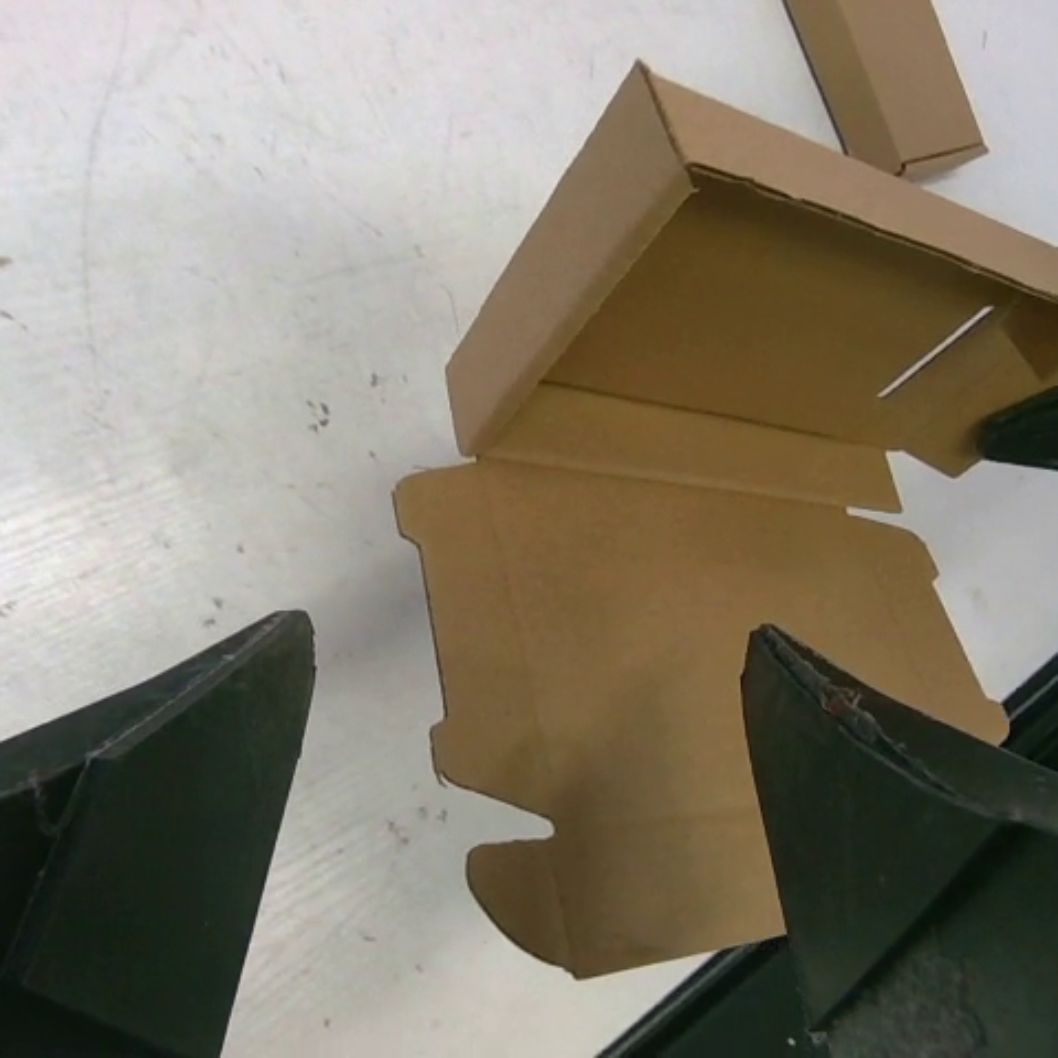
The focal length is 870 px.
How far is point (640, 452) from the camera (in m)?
0.209
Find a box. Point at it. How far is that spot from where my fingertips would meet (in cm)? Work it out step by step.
Where the fingertips would meet: at (523, 638), depth ≈ 14.9 cm
Box: at (682, 375), depth ≈ 21.3 cm
Ahead = object depth − fingertip depth = 21.3 − 14.9 = 6.4 cm
Right of the fingertips ≈ 3.7 cm
Down from the fingertips ≈ -5.7 cm
Distance = √(ahead² + right² + down²) = √(6.4² + 3.7² + (-5.7)²) = 9.3 cm
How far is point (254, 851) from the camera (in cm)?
12.2
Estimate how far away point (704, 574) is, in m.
0.203
